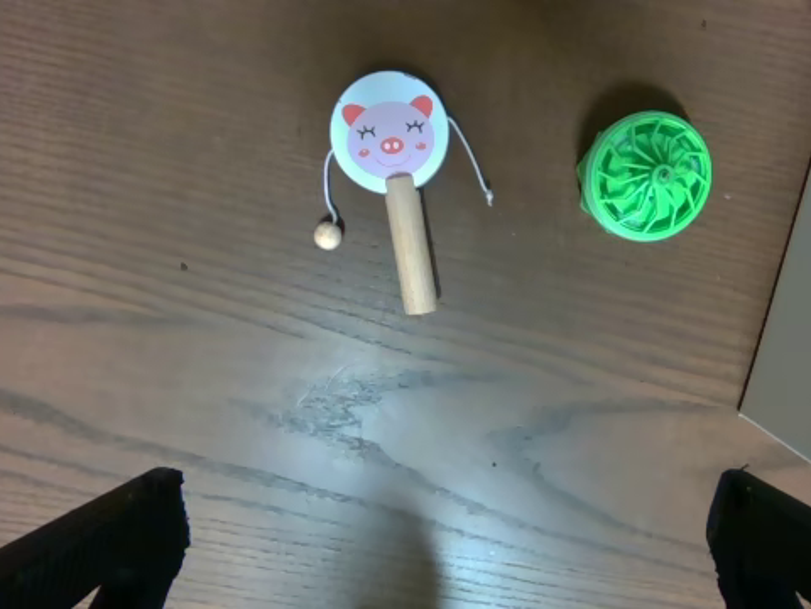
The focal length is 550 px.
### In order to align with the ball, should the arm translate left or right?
Right.

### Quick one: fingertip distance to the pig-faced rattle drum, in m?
0.169 m.

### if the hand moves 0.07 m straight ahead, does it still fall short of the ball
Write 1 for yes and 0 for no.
1

